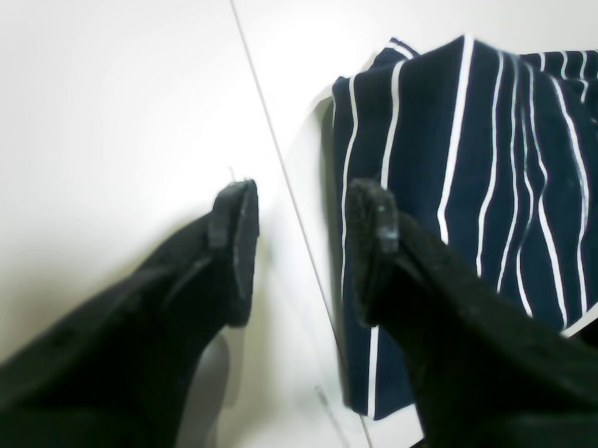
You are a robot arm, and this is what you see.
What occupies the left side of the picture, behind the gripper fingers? It is a smooth, flat white surface resembling a tabletop.
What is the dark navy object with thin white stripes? It is a crumpled piece of fabric.
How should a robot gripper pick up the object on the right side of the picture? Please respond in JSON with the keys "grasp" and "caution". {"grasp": "Pinch a raised fold or an edge of the fabric between the fingers and lift it slowly.", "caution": "The fabric is soft and will change shape, so avoid pressing the fingers hard into the surface beneath it."}
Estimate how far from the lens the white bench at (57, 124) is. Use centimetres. About 14.3 centimeters.
